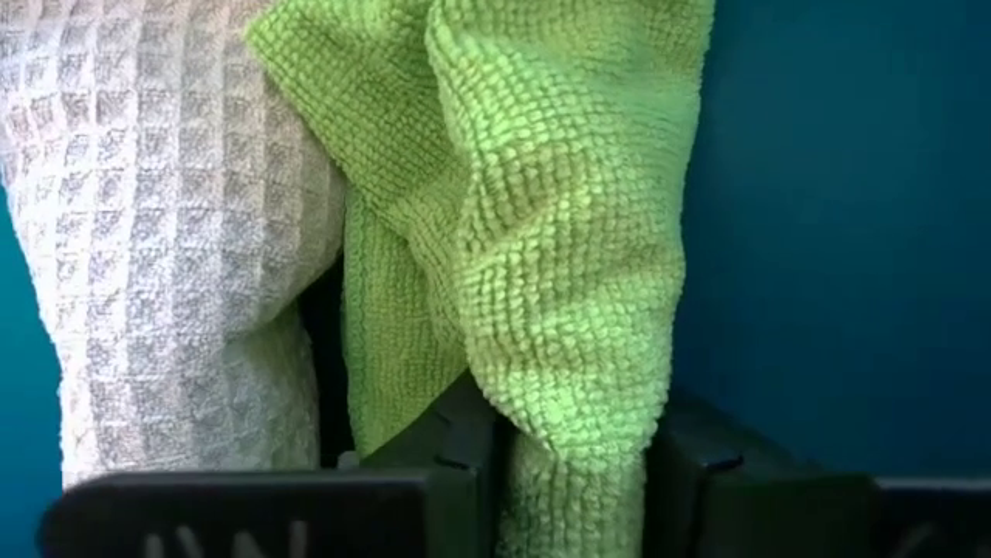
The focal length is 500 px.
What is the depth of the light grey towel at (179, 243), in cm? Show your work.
Actual size ≈ 6.1 cm
Endpoints: (20, 243), (339, 243)
Size in pixels = 339 − 20 = 319 px
Depth = focal length × actual size ÷ size in pixels = 500 × 6.1 ÷ 319 = 9.6 cm
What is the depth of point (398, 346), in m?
0.105
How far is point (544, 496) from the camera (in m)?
0.074
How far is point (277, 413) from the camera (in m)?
0.107
